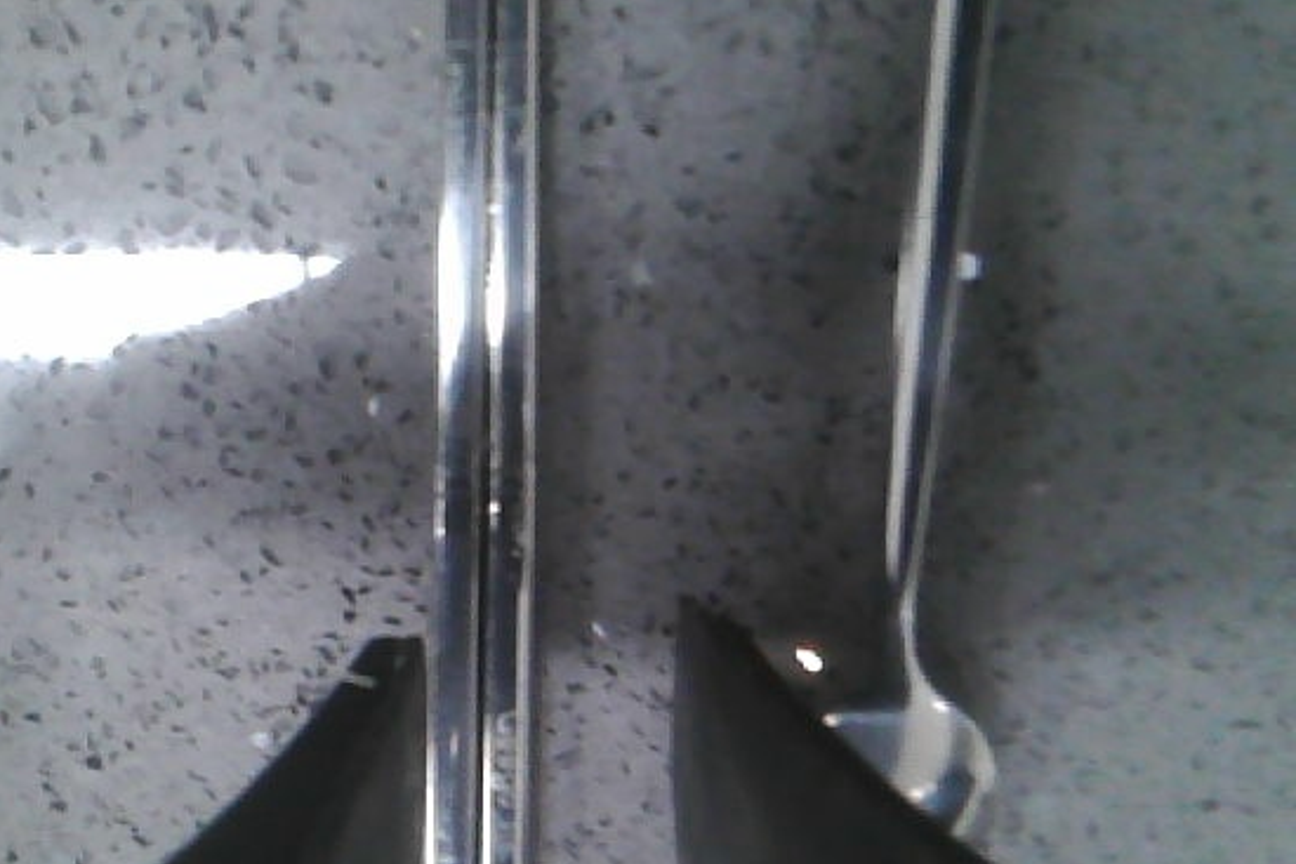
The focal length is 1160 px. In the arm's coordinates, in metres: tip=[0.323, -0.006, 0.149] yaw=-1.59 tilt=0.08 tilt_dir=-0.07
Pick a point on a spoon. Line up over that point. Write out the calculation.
Spoon: at (910, 730)
Where the gripper would land: (559, 577)
Gap right in the image ~ 0.047 m
Gap up in the image ~ -0.024 m
Image right, in the arm's axes = (cos(yaw), sin(yaw)) = (cos(-1.59), sin(-1.59)) = (-0.019, -1.000)
Image up, in the arm's axes = (-sin(yaw), cos(yaw)) = (1.000, -0.019)
Move = gap right * image right + gap up * image up = 0.047 * (-0.019, -1.000) + (-0.024) * (1.000, -0.019) = (-0.025, -0.047) m
Goal = tip + move = (0.323, -0.006) + (-0.025, -0.047) = (0.298, -0.053) m
Distance to move = sqrt((-0.025)**2 + (-0.047)**2) = 0.053 m
Lined up already (within 0.02 m)? 0.053 >= 0.02, so no
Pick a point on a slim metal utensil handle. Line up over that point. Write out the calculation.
Slim metal utensil handle: at (943, 161)
Where the gripper would land: (559, 577)
Gap right in the image ~ 0.045 m
Gap up in the image ~ 0.052 m
Image right, in the arm's axes = (cos(yaw), sin(yaw)) = (cos(-1.59), sin(-1.59)) = (-0.019, -1.000)
Image up, in the arm's axes = (-sin(yaw), cos(yaw)) = (1.000, -0.019)
Move = gap right * image right + gap up * image up = 0.045 * (-0.019, -1.000) + 0.052 * (1.000, -0.019) = (0.051, -0.046) m
Goal = tip + move = (0.323, -0.006) + (0.051, -0.046) = (0.374, -0.052) m
Distance to move = sqrt(0.051**2 + (-0.046)**2) = 0.069 m
Lined up already (within 0.02 m)? 0.069 >= 0.02, so no
